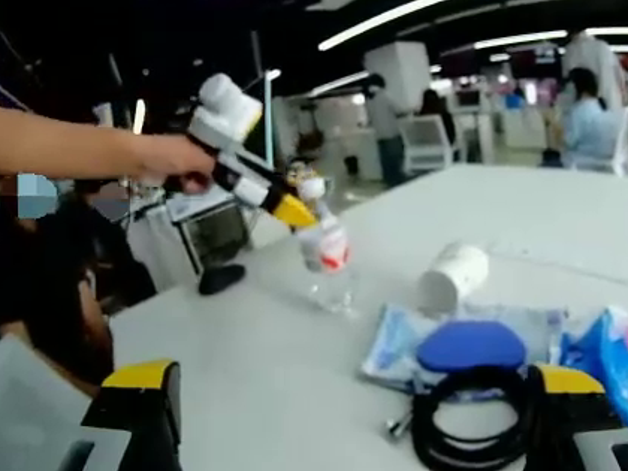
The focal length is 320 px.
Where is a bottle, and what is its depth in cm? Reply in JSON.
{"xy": [325, 245], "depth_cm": 38.1}
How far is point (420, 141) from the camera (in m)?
2.826
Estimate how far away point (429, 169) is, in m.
2.852
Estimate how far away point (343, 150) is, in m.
4.787
